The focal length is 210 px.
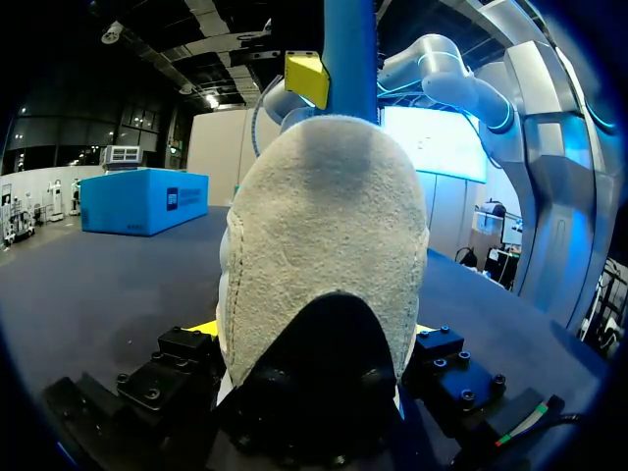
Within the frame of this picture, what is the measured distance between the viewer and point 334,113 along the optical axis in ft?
0.28

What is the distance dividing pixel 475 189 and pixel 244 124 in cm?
320.2

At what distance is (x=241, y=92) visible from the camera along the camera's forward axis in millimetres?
3787

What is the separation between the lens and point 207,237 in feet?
1.23

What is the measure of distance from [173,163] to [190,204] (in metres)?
5.36

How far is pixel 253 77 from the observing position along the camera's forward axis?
3332mm

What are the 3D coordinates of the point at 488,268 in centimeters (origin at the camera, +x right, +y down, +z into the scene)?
(208.1, 33.3, 178.7)

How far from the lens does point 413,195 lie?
2.45 inches

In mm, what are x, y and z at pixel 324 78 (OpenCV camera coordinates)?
(6, -78, 78)

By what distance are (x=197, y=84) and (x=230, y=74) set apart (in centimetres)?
121.7

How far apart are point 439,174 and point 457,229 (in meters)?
1.02

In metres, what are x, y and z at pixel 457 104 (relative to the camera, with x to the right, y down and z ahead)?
(0.349, -0.326, 0.325)

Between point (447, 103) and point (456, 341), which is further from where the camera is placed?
point (447, 103)

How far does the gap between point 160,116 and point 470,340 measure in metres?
6.45

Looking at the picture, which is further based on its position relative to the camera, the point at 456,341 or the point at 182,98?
the point at 182,98

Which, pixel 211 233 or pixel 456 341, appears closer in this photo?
pixel 456 341

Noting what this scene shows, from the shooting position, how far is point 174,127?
160.53 inches

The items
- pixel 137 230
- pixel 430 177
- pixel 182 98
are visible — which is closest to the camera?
pixel 137 230

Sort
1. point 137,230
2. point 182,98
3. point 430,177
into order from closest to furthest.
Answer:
point 137,230, point 430,177, point 182,98

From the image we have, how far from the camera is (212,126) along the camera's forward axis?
2135 millimetres

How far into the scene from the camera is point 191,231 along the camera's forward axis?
1.365 ft

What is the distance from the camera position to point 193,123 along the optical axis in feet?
7.01

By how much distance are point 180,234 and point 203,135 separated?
2.48 metres
